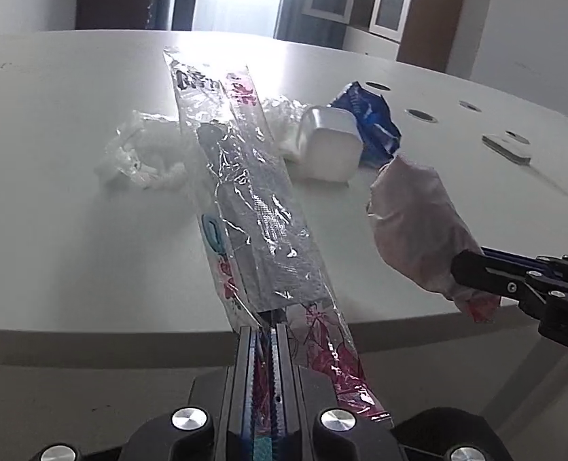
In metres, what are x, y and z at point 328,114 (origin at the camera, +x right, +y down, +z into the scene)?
(0.047, -0.120, 0.420)

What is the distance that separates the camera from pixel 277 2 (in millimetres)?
3351

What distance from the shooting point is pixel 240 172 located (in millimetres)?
173

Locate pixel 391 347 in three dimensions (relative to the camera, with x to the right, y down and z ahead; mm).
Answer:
(78, 83, 284)

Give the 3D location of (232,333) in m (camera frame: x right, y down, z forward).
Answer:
(-0.030, 0.059, 0.234)

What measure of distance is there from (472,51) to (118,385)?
2632mm

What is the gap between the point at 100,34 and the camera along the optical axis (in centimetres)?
100.5

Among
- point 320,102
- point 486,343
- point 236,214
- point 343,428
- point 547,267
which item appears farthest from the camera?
point 486,343

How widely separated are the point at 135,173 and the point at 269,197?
0.738 feet

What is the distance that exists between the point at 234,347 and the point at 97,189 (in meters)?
0.193

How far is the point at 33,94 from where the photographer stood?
1.725 ft

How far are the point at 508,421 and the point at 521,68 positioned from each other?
8.452 feet

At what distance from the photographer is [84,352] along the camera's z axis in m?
0.212

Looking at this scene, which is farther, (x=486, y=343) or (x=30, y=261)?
(x=486, y=343)

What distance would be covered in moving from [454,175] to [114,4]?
7.644 ft

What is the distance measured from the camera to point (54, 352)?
0.206 meters

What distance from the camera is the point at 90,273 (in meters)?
0.248

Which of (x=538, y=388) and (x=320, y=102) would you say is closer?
(x=538, y=388)

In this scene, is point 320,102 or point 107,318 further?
point 320,102

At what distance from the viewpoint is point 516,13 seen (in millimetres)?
2128

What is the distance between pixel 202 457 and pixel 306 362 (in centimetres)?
6.2

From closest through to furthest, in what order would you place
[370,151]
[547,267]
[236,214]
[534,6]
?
[236,214]
[547,267]
[370,151]
[534,6]

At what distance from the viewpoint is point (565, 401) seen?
1.147 metres
